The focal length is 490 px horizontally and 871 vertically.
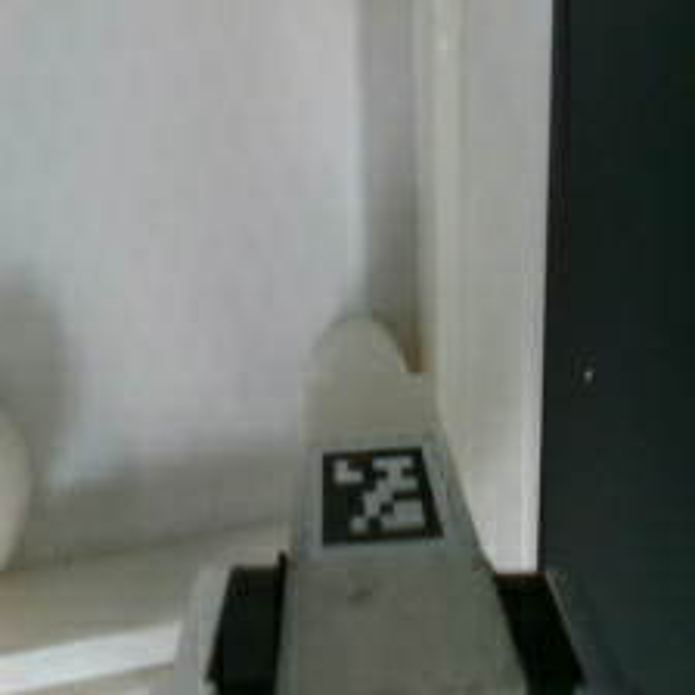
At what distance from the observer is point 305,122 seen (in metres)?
0.14

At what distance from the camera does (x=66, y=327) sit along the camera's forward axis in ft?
0.47

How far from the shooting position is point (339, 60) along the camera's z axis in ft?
0.44

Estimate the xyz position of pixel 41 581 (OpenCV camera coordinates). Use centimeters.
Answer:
(-9.6, 4.2, 15.1)

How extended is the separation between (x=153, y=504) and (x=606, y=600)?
0.15 meters

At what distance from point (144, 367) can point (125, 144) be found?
0.120 ft

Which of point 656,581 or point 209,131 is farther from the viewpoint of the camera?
point 656,581

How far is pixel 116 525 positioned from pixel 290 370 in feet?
0.20

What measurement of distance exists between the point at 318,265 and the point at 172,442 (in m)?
0.06

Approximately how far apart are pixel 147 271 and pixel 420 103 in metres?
0.08

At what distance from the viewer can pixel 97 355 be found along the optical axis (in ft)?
0.48

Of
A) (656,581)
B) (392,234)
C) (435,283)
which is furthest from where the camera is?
(656,581)

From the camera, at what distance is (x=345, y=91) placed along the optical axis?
0.14m

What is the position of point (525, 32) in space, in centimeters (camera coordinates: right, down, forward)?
(3.9, -4.0, 11.2)

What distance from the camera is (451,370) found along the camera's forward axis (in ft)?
0.41

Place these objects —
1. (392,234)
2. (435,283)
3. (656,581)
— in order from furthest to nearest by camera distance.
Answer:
(656,581), (392,234), (435,283)

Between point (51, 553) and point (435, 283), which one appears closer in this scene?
point (435, 283)

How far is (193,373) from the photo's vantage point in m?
0.15

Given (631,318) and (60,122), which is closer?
(60,122)

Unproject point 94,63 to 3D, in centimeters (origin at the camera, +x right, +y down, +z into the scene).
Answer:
(-6.9, -4.2, 13.1)

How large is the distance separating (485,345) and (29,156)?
12.6 centimetres

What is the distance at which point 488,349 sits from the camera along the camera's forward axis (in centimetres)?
12.4

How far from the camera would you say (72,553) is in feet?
0.51
